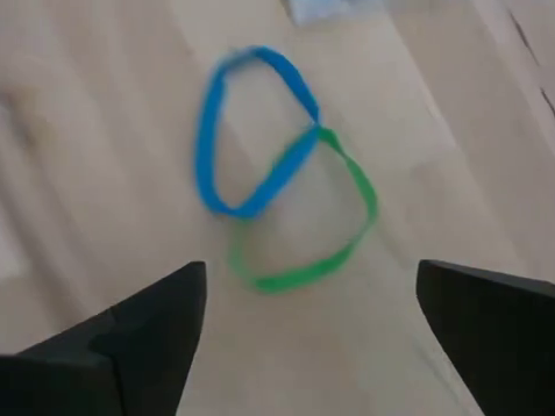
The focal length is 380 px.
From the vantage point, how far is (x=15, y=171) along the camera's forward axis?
0.134m

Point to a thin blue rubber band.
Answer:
(241, 128)

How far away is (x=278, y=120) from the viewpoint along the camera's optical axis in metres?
0.153

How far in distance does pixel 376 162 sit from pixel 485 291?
8.6 centimetres

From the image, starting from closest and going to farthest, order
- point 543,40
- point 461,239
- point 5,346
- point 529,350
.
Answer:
1. point 529,350
2. point 5,346
3. point 461,239
4. point 543,40

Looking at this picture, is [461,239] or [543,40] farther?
[543,40]

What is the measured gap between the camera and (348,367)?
5.77 inches

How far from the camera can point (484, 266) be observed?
16.2cm

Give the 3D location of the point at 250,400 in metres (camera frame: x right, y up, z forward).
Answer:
(-0.010, -0.071, 0.139)

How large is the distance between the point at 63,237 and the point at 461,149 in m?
0.165

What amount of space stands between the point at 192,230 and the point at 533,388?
0.366ft

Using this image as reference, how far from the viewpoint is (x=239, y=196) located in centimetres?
14.7

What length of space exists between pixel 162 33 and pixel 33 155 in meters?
0.067

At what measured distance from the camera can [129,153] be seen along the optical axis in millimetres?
141

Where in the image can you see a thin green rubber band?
[310,220]

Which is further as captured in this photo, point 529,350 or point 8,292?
point 8,292

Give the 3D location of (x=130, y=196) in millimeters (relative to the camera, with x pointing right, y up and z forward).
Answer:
(-54, 4, 140)

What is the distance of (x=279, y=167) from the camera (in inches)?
5.93

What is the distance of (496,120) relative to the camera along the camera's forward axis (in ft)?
0.562
